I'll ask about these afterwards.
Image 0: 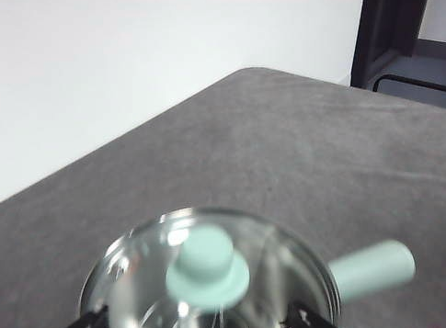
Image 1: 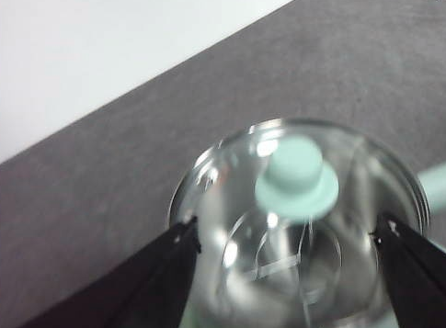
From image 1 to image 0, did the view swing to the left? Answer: No
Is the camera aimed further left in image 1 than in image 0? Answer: Yes
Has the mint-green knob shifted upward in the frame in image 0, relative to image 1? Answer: No
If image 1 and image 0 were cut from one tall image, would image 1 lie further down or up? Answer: Down
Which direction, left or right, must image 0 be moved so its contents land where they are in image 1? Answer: Right
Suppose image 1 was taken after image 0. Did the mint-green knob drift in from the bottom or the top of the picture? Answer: The bottom
